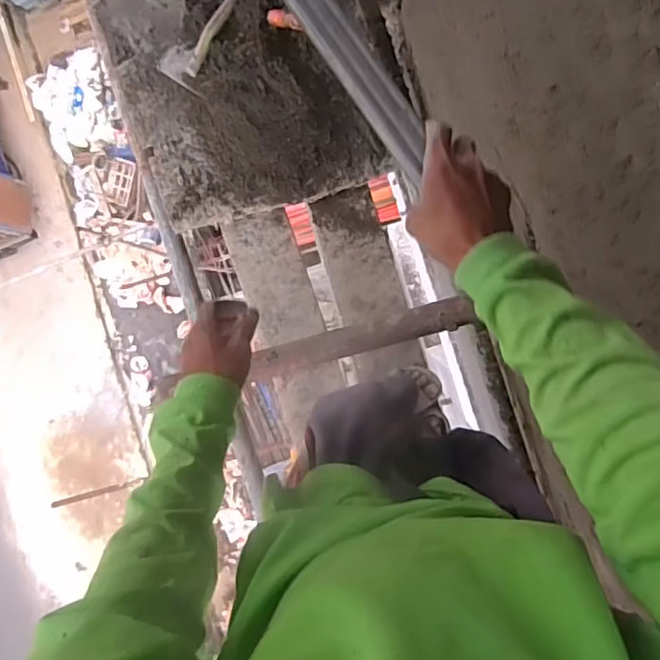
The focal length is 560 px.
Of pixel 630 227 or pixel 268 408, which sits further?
pixel 268 408

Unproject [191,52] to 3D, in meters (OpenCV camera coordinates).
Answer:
(-0.304, -0.608, 1.249)

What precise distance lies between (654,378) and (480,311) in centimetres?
12.1

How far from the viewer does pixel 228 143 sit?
125.8 centimetres

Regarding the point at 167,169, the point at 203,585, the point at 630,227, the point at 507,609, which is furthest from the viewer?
the point at 167,169

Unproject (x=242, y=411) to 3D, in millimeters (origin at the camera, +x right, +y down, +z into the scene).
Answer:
(-201, 189, 1304)

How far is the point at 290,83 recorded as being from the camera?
3.932 feet

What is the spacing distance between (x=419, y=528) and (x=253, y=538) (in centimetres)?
13.8

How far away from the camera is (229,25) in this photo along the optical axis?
1.223 m

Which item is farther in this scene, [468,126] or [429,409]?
[429,409]

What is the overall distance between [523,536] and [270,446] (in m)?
0.968

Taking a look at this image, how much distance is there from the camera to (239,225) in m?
1.295

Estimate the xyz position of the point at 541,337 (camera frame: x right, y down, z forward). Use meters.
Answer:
(0.141, 0.005, 0.374)

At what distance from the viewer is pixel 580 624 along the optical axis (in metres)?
0.272

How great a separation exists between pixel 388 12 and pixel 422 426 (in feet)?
5.109

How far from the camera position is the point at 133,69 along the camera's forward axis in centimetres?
127.7

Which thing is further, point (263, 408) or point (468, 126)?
point (263, 408)

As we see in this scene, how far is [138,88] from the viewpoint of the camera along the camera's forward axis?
127.9 cm

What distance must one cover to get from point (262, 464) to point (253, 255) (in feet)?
1.574

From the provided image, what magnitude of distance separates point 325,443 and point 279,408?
28.53 inches

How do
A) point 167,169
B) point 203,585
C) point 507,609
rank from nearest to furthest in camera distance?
1. point 507,609
2. point 203,585
3. point 167,169

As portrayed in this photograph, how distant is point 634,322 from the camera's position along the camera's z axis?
0.578 m

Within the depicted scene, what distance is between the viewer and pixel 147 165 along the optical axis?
1.299 metres
